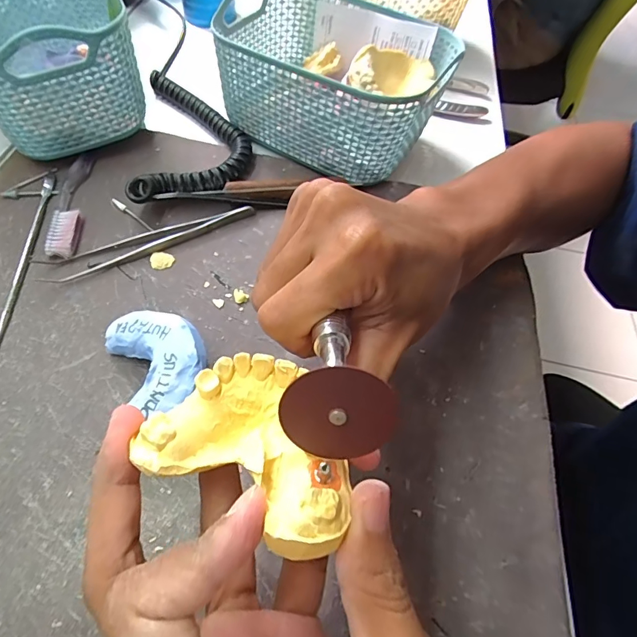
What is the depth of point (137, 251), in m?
0.291
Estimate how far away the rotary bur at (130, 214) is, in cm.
31.0
